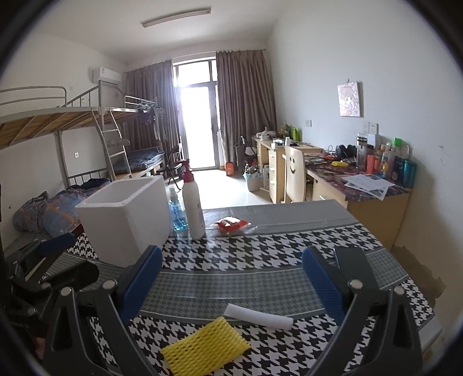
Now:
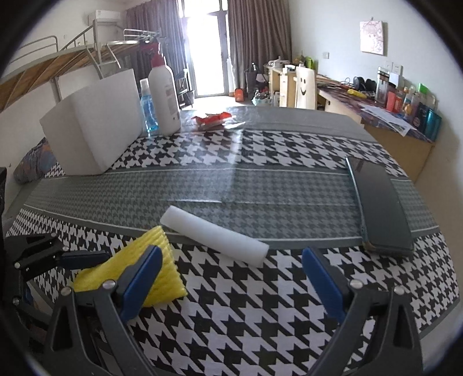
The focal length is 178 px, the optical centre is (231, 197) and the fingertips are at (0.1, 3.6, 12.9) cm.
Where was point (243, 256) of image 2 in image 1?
[280, 326]
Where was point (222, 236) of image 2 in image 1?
[267, 318]
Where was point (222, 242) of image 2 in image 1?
[267, 321]
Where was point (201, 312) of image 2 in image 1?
[263, 357]
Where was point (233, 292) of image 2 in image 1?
[278, 344]
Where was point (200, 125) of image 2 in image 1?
[225, 233]
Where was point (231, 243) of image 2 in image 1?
[272, 321]
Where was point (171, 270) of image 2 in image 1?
[240, 341]
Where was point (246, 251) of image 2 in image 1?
[282, 323]
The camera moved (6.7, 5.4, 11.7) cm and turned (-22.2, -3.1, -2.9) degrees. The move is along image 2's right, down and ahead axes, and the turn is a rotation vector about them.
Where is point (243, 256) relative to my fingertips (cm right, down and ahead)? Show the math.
In image 1: (280, 326)
Lens distortion: too large to triangulate
Depth ≈ 13.8 cm
Right of the camera = (x - centre x) · depth / focal length = (243 - 231) · 13.8 / 178 = 0.9 cm
Down from the camera = (y - centre y) · depth / focal length = (256 - 197) · 13.8 / 178 = 4.6 cm
From the fingertips = (right, down, depth) - fingertips = (0.9, 4.6, 13.8) - (0.1, 3.6, 12.9) = (0.8, 1.0, 0.9) cm
Between the fingers? maybe
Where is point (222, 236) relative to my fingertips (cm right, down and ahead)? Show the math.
In image 1: (267, 318)
Lens distortion: too large to triangulate
Depth ≈ 14.7 cm
Right of the camera = (x - centre x) · depth / focal length = (222 - 231) · 14.7 / 178 = -0.7 cm
Down from the camera = (y - centre y) · depth / focal length = (236 - 197) · 14.7 / 178 = 3.2 cm
From the fingertips = (right, down, depth) - fingertips = (-0.7, 3.2, 14.7) - (0.1, 3.6, 12.9) = (-0.8, -0.4, 1.8) cm
Between the fingers? no
